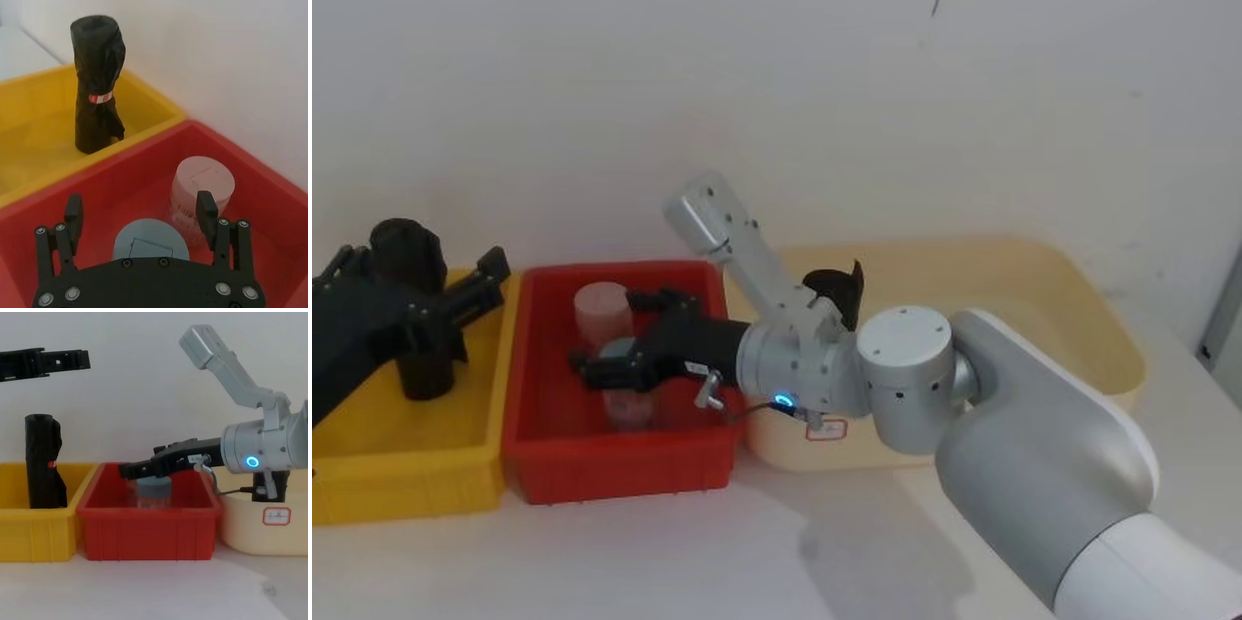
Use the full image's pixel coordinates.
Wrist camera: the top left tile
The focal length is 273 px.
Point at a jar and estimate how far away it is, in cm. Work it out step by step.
Position in the image: (150, 241)
Edges: (116, 238), (183, 239)
Span in pixels = √((183 - 116)² + (239 - 238)²) = 67 px
True span ≈ 4.4 cm
Depth = focal length · true span / span in pixels = 273 · 4.4 / 67 = 17.9 cm
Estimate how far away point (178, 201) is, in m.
0.226
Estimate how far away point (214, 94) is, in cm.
28.7
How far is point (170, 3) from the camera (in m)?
0.288
